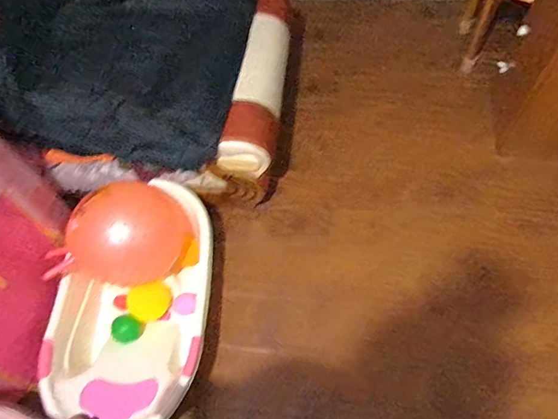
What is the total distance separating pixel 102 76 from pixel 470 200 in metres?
1.61

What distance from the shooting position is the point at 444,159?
1961 millimetres

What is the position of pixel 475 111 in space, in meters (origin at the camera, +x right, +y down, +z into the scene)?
(0.972, -0.483, 2.130)

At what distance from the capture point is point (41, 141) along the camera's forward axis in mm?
1475

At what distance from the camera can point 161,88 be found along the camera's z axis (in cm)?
155.9

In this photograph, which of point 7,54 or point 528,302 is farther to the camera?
point 528,302

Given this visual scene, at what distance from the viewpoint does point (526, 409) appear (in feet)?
4.83

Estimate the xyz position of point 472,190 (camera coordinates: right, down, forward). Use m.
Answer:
(0.890, -0.085, 1.965)

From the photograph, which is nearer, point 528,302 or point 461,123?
point 528,302

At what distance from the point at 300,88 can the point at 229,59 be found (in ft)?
1.78

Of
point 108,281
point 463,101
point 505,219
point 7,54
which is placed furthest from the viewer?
point 463,101

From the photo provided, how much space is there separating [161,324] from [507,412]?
1.27 m

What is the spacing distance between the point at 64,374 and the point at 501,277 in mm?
1608

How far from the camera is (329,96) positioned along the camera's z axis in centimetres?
210.0

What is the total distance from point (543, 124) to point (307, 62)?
1114 millimetres

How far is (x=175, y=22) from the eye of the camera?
151.8 cm

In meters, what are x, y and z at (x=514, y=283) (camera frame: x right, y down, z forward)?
(0.908, 0.283, 1.641)

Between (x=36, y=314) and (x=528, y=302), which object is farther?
(x=528, y=302)

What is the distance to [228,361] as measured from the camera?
159.0 cm

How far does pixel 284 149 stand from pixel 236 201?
1.492 ft

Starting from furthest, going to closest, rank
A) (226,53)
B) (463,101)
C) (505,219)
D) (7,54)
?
(463,101) > (505,219) > (226,53) > (7,54)

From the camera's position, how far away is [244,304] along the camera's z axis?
1709mm

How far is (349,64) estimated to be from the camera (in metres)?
2.23
